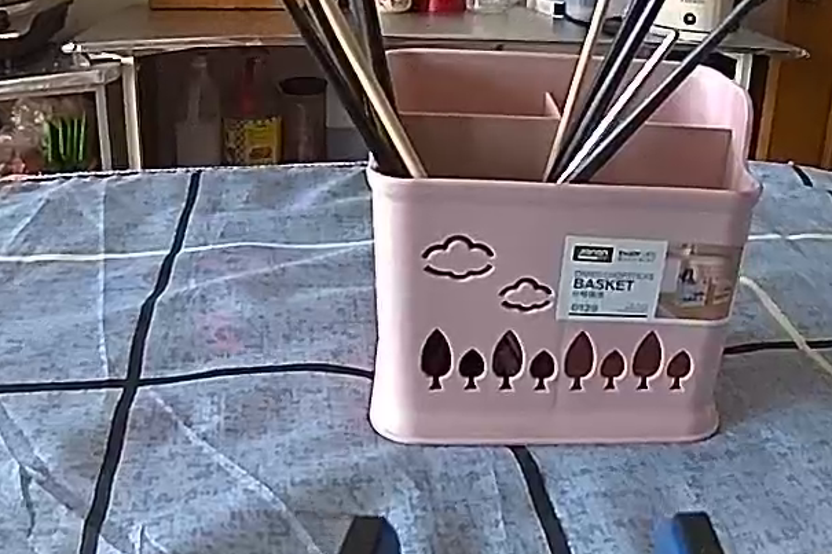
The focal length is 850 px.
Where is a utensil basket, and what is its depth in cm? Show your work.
Pixel: (553, 311)
Opposite edges: (373, 248), (743, 248)
Span in the image = 743 - 373 = 370 px
Actual span ≈ 13.9 cm
Distance from the camera = focal length · actual span / span in the image = 850 · 13.9 / 370 = 31.9 cm
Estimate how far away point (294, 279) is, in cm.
44.8
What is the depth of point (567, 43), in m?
1.251
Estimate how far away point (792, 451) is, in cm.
33.7
